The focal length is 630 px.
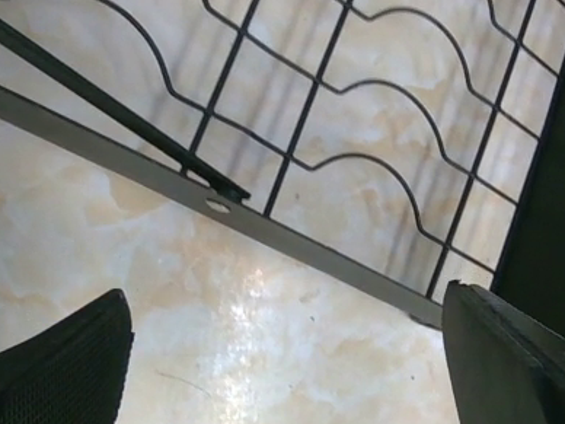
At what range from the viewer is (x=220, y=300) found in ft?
0.862

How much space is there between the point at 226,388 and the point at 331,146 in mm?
115

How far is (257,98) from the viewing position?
270 millimetres

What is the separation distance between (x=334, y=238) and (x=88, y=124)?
0.384ft

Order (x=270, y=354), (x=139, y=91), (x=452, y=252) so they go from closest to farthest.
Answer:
(x=139, y=91) → (x=270, y=354) → (x=452, y=252)

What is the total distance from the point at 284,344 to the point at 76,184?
11.1cm

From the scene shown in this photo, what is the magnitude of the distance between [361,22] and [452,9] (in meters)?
0.056

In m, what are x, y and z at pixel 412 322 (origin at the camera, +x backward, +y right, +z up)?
(-0.307, 0.064, -0.054)

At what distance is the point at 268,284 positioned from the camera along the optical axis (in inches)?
10.73

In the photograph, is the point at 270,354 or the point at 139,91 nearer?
the point at 139,91

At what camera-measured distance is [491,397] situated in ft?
0.372

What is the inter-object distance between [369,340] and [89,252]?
0.441 ft

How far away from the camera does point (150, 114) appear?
0.819ft

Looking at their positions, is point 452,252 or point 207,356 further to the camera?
point 452,252

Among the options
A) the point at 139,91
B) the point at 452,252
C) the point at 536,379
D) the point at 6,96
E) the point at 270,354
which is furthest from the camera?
the point at 452,252

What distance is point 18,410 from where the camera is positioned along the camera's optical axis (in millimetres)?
86

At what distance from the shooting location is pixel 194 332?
0.258m

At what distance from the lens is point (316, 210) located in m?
0.283

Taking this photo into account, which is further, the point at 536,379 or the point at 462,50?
the point at 462,50

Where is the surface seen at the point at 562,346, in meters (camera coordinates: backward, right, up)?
(-0.103, 0.047, -0.022)

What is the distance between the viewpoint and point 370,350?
0.971 feet

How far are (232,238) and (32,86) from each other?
96 millimetres

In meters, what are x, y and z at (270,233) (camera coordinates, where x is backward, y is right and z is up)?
(-0.264, -0.005, -0.009)
